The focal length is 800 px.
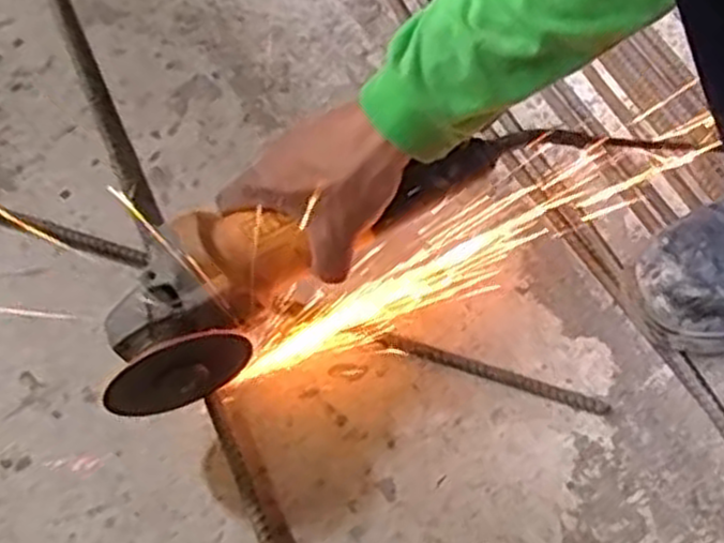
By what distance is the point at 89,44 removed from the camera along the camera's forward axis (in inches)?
29.87

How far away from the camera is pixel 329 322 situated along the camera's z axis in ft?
1.854

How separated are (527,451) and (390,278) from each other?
0.496ft

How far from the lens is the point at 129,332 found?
1.692ft

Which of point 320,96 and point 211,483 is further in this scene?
point 320,96

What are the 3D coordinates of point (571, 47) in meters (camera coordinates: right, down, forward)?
(0.118, -0.125, 0.441)

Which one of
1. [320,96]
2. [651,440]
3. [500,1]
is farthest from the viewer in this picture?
[320,96]

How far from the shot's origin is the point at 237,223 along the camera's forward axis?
526 millimetres

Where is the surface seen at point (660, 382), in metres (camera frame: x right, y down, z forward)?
(0.211, 0.079, 0.533)

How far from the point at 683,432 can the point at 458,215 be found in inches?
8.60

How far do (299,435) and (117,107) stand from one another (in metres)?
0.332

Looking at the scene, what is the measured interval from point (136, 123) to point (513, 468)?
421 mm

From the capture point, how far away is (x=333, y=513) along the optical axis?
0.528 metres

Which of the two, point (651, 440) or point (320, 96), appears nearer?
point (651, 440)

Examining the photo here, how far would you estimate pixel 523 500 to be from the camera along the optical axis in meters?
0.510

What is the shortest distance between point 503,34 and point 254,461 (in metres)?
0.318

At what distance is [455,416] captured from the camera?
0.548 m

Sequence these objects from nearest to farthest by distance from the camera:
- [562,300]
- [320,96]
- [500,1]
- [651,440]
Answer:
1. [500,1]
2. [651,440]
3. [562,300]
4. [320,96]

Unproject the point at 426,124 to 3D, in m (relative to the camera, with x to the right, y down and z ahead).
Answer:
(0.039, -0.081, 0.457)

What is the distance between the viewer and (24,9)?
79.8cm

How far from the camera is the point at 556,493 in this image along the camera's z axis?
0.508 meters

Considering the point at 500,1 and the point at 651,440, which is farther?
the point at 651,440

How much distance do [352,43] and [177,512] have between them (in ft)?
1.366
